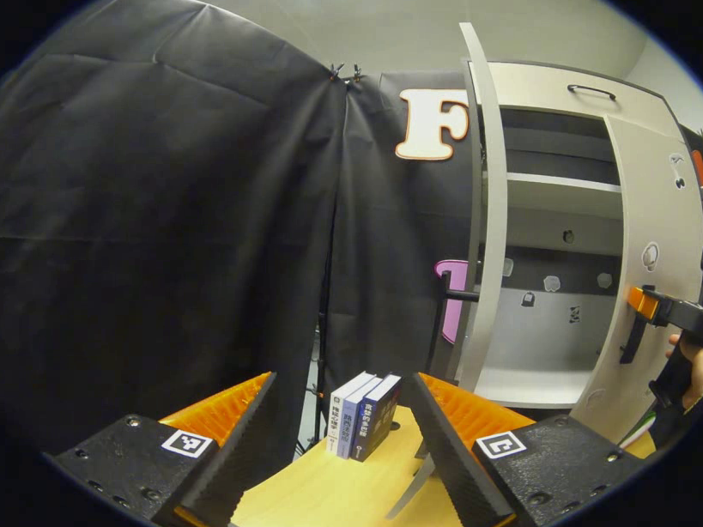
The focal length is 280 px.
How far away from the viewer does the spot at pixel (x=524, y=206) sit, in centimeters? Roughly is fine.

Approximately 56cm.

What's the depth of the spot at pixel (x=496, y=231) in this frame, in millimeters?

176mm, roughly.

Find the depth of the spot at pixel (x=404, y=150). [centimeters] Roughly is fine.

It's 73cm away.

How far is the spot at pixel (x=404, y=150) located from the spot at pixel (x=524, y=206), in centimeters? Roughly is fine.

Estimated: 38cm.

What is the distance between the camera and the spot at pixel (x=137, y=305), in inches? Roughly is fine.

Depth: 14in.

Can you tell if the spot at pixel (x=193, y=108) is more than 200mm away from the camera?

yes

